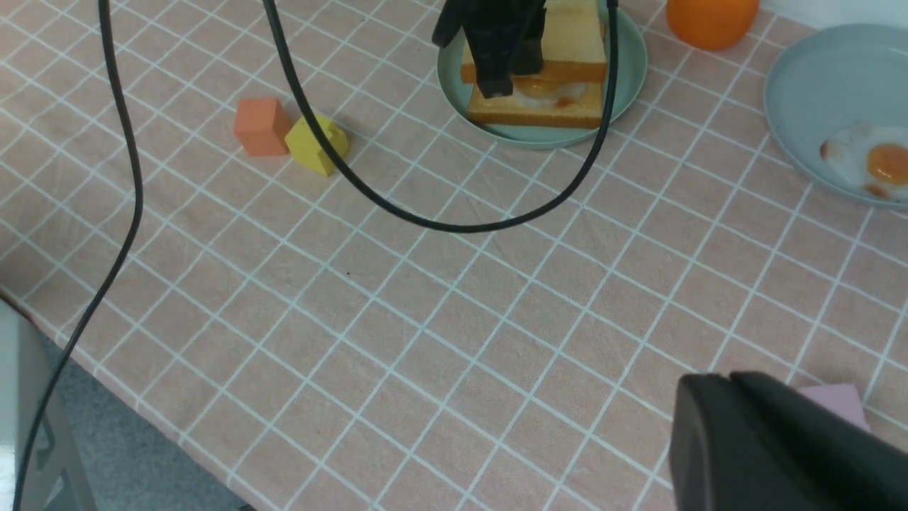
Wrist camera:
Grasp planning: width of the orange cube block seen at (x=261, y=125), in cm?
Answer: 4.8
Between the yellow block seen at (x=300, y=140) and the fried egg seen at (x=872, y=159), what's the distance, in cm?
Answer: 46.5
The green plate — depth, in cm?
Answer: 57.9
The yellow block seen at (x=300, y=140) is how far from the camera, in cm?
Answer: 53.9
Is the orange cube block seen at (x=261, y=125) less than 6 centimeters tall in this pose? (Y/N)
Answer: Y
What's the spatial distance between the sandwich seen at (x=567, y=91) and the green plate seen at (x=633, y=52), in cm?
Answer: 8.2
